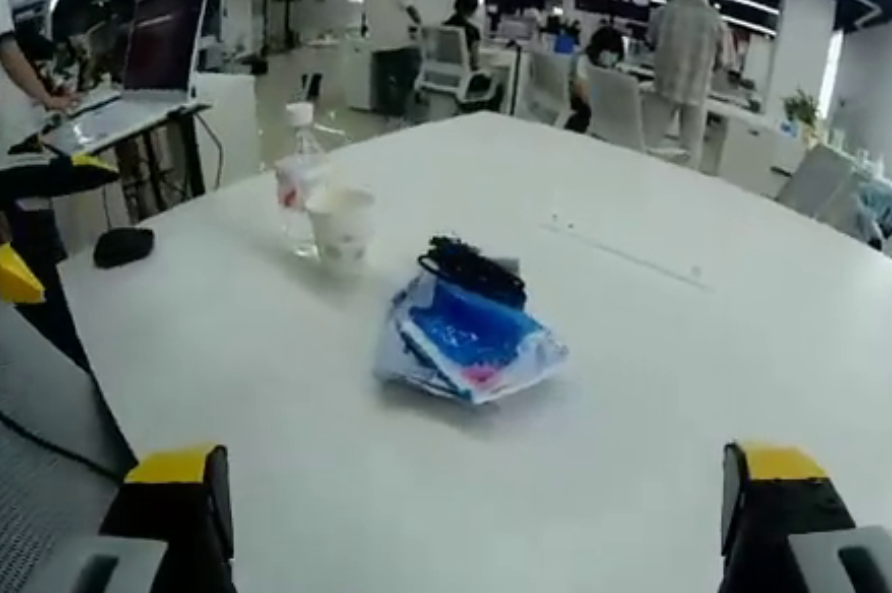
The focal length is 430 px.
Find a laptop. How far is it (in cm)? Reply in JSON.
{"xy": [165, 21], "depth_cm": 57.3}
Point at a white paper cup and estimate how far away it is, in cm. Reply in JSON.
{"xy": [340, 212], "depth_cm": 40.9}
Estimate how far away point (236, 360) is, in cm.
33.3
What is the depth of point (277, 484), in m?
0.24
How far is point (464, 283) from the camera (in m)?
0.40
